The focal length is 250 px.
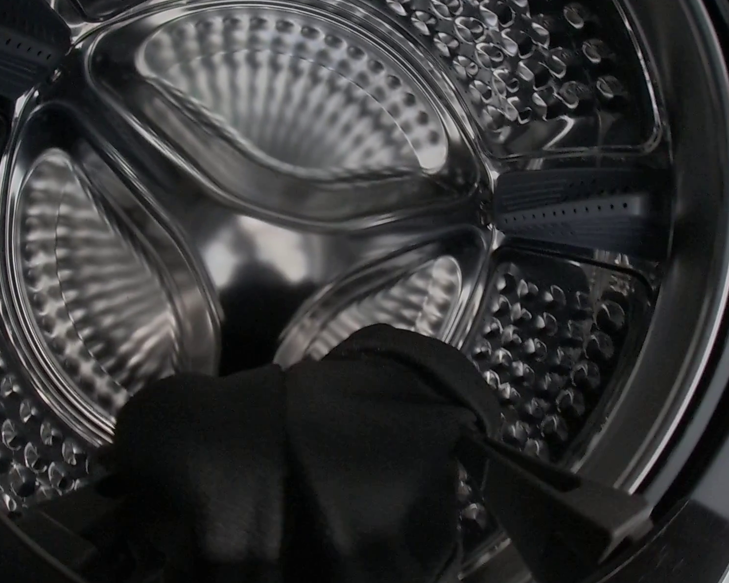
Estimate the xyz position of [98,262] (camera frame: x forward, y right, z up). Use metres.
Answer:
(0.119, -0.182, 0.024)

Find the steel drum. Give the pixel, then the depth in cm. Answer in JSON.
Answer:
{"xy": [283, 128], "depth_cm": 16.6}

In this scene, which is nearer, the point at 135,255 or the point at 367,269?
the point at 135,255

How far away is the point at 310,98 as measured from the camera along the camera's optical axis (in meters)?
0.178

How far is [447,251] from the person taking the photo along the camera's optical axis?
264 millimetres

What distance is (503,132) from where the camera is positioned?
0.210m

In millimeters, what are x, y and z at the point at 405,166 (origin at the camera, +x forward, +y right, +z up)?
(223, 39, 115)

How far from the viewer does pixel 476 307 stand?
0.978 feet

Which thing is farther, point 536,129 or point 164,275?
point 536,129

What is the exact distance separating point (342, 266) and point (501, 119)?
20.4 centimetres

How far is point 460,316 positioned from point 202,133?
31.3cm

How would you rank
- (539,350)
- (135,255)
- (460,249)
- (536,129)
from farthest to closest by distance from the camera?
(460,249) > (539,350) > (536,129) > (135,255)

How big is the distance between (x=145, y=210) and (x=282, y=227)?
0.306ft

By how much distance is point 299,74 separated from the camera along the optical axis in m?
0.170

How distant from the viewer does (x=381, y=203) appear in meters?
0.203

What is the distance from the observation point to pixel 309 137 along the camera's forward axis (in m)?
0.177

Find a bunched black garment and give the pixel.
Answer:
(293,470)

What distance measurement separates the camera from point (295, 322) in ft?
0.585

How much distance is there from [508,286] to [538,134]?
15.5 cm
